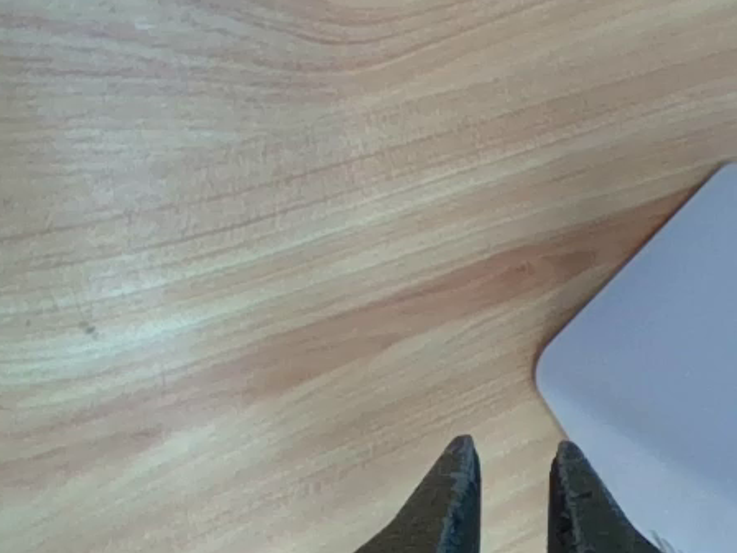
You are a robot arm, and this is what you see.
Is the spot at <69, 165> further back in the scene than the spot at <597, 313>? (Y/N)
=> N
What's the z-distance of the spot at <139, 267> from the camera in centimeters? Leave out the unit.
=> 22.5
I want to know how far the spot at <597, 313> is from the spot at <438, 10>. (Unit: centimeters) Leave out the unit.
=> 9.4
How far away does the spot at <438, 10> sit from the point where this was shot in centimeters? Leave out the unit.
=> 24.2
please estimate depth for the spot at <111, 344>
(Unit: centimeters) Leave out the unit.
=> 22.6
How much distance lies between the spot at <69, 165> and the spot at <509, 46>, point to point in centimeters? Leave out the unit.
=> 10.4
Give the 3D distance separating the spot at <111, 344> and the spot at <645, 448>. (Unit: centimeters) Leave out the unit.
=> 12.2
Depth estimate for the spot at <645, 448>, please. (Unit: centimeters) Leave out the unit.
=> 24.6
